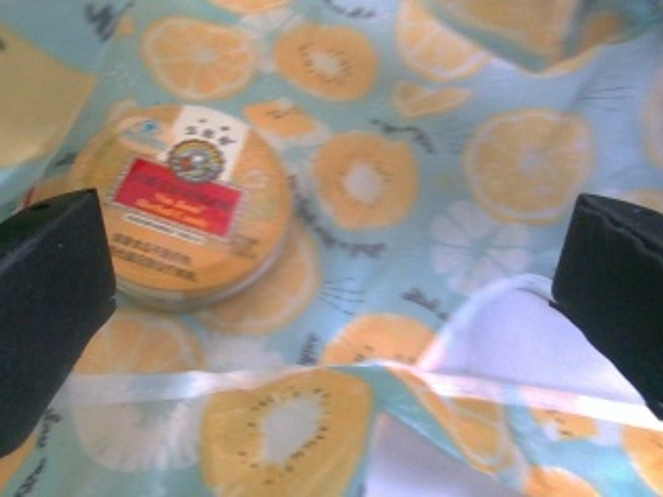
Input: How far does the round orange tin at <185, 212> sit from the fruit-print bag at <402, 177> (m)?
Output: About 0.091 meters, straight-line.
Input: Calculate the distance from the point at <69, 145> to the point at <340, 471>. (Unit: m)
Output: It comes to 0.143 meters.
Input: In terms of depth, which comes first from the camera: the round orange tin at <185, 212> or the fruit-print bag at <402, 177>?
Output: The round orange tin, it seems.
Input: The point at <477, 421> is how far from the camera (m)?
Output: 0.158 meters, roughly.
Input: Find the real distance, not the image one, between the point at <606, 42> and the point at <407, 181>. (Unit: m)
Output: Roughly 0.096 meters in a straight line.
